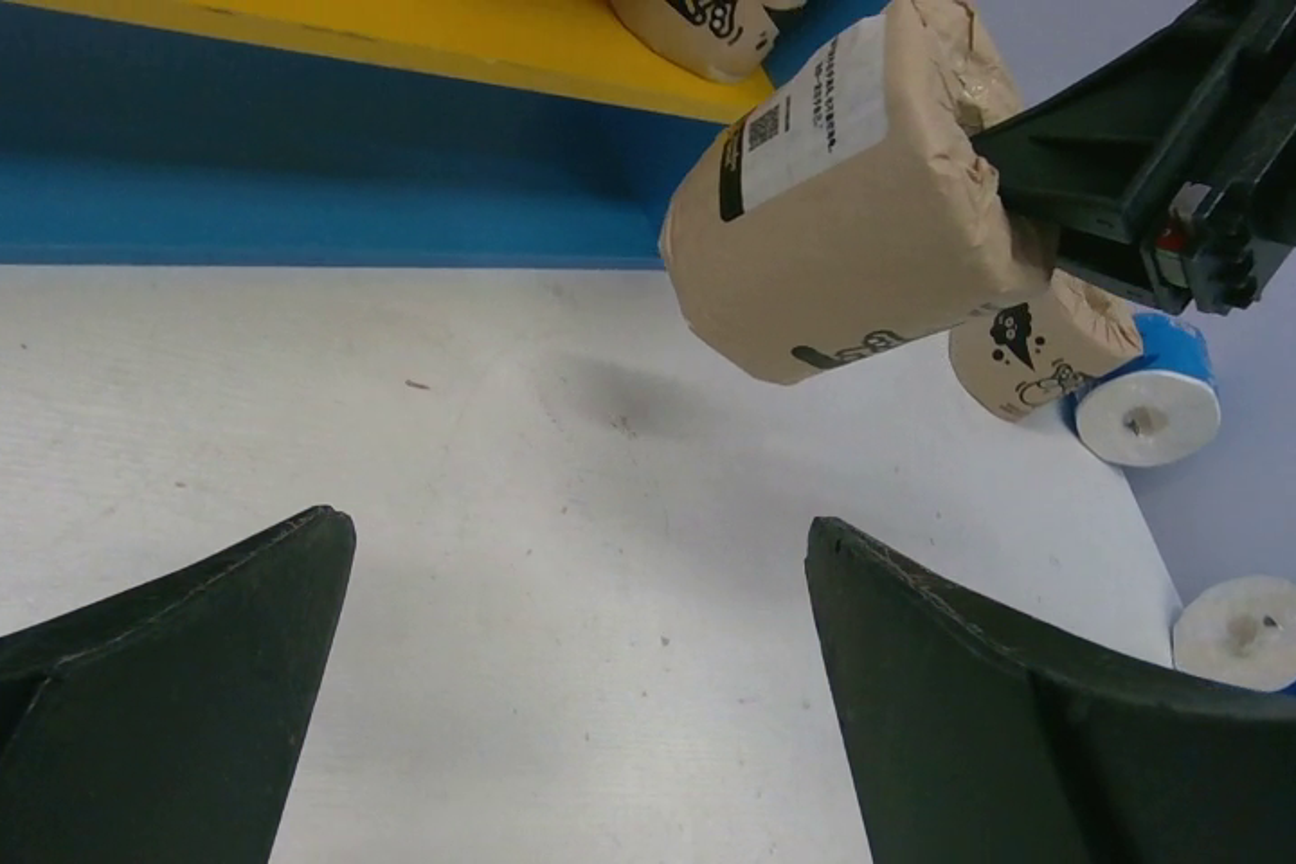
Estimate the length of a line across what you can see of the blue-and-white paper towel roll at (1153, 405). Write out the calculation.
Real span ≈ 13.5 cm
Edges: (1115, 463), (1201, 336)
Span in the image = √((1201 - 1115)² + (463 - 336)²) = 153 px
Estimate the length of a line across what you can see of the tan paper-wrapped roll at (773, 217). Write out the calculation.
Real span ≈ 12.2 cm
Edges: (663, 257), (971, 146)
Span in the image = √((971 - 663)² + (257 - 146)²) = 327 px
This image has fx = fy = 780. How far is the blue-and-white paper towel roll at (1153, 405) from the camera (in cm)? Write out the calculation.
Depth = focal length × real span / span in the image = 780 × 13.5 / 153 = 68.8 cm
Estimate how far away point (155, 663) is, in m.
0.086
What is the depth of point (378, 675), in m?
0.326
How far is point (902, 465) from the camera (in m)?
0.583
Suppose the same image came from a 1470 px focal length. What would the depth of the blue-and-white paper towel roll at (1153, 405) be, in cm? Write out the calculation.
Depth = focal length × real span / span in the image = 1470 × 13.5 / 153 = 129.7 cm
